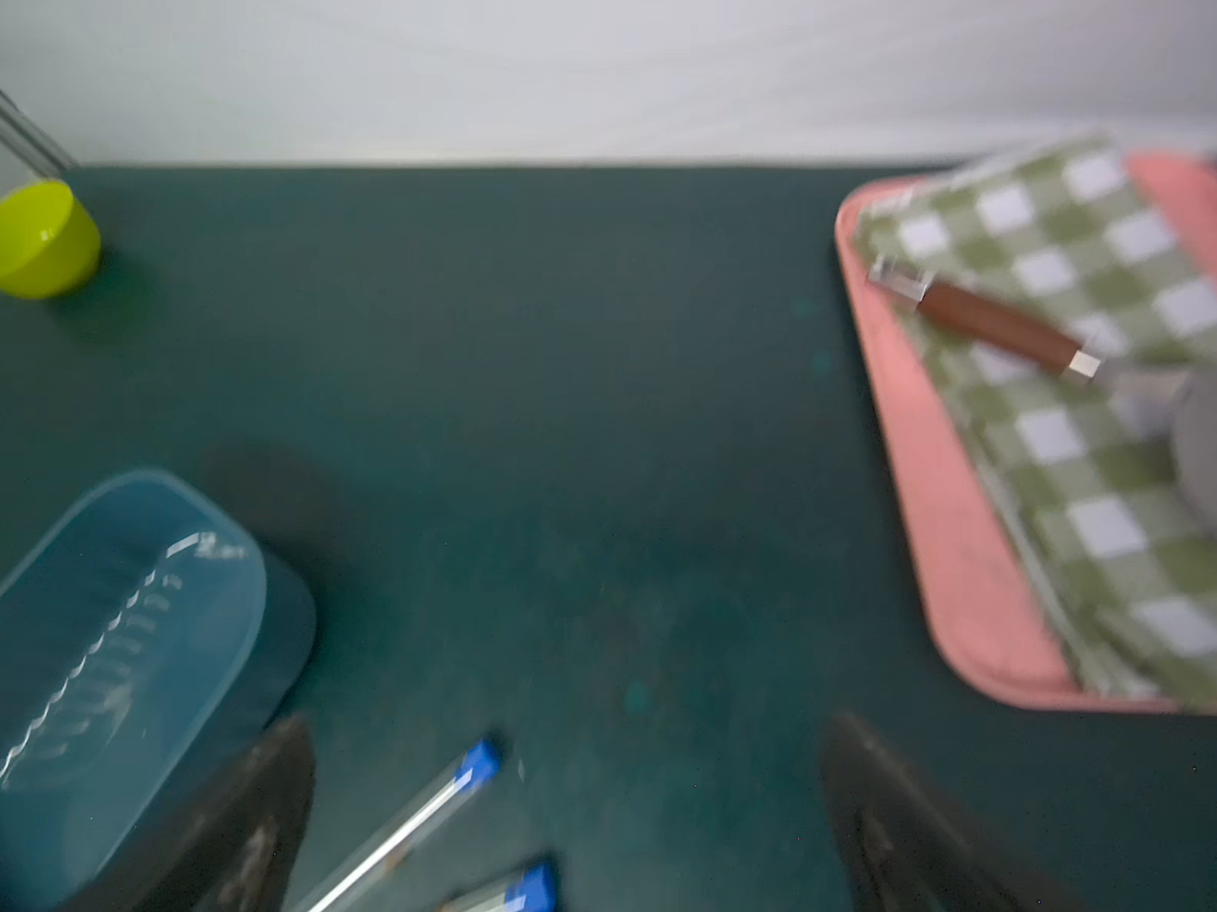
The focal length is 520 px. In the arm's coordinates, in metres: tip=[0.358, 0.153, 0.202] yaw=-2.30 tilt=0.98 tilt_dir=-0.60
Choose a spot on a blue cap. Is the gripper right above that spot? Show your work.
Blue cap: at (483, 759)
Spot straight below the gripper: (628, 755)
Gap right in the image ~ -0.073 m
Gap up in the image ~ -0.002 m
Image right, in the arm's axes = (cos(yaw), sin(yaw)) = (cos(-2.30), sin(-2.30)) = (-0.666, -0.746)
Image up, in the arm's axes = (-sin(yaw), cos(yaw)) = (0.746, -0.666)
Move = gap right * image right + gap up * image up = -0.073 * (-0.666, -0.746) + (-0.002) * (0.746, -0.666) = (0.047, 0.056) m
Target = tip + move = (0.358, 0.153) + (0.047, 0.056) = (0.405, 0.209) m
Length of the move = sqrt(0.047**2 + 0.056**2) = 0.073 m
Lined up (within 0.02 m)? 0.073 >= 0.02, so no
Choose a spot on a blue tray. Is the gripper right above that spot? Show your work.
Blue tray: at (123, 666)
Spot straight below the gripper: (628, 755)
Gap right in the image ~ -0.316 m
Gap up in the image ~ 0.044 m
Image right, in the arm's axes = (cos(yaw), sin(yaw)) = (cos(-2.30), sin(-2.30)) = (-0.666, -0.746)
Image up, in the arm's axes = (-sin(yaw), cos(yaw)) = (0.746, -0.666)
Move = gap right * image right + gap up * image up = -0.316 * (-0.666, -0.746) + 0.044 * (0.746, -0.666) = (0.243, 0.206) m
Target = tip + move = (0.358, 0.153) + (0.243, 0.206) = (0.601, 0.359) m
Length of the move = sqrt(0.243**2 + 0.206**2) = 0.319 m
Lined up (within 0.02 m)? 0.319 >= 0.02, so no
